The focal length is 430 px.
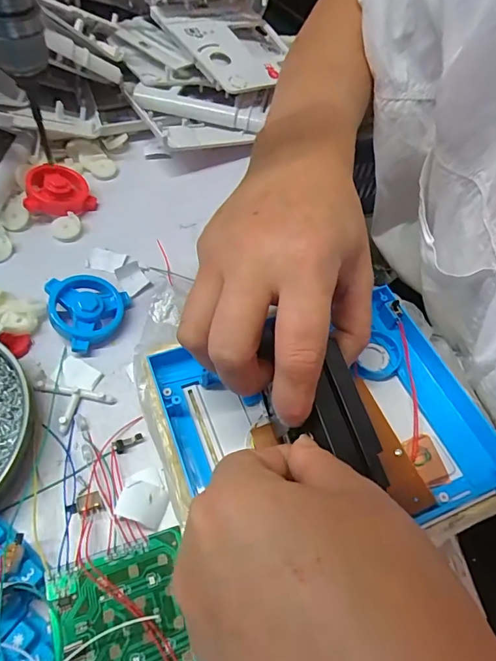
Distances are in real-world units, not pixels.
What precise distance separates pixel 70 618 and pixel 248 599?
13.2 cm

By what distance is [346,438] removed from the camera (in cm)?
19.3

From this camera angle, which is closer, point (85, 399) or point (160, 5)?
point (85, 399)

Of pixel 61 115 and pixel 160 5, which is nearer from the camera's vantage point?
pixel 61 115

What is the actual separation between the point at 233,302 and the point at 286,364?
0.110ft

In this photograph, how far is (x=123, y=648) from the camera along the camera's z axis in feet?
0.640

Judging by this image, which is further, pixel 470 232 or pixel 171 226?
pixel 171 226

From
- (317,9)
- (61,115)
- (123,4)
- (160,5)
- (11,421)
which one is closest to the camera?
(11,421)

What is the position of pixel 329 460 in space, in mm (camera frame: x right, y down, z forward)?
(31, 50, 163)

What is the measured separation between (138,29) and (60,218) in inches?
10.50

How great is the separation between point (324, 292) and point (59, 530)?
0.190 metres

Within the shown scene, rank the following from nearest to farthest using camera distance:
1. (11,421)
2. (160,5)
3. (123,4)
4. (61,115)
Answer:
(11,421), (61,115), (160,5), (123,4)

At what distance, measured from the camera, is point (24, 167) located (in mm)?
360

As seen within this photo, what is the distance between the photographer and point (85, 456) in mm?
250

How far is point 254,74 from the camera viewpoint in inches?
16.39

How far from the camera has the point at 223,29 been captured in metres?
0.448

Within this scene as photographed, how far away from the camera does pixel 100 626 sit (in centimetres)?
19.7

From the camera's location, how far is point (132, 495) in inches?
8.98

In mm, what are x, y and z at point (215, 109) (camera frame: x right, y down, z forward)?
(-32, -216, 415)

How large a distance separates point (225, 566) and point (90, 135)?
15.12 inches

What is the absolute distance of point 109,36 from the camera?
440mm

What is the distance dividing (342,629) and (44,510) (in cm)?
19.5

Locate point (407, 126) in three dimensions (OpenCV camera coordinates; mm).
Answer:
(113, -145, 304)
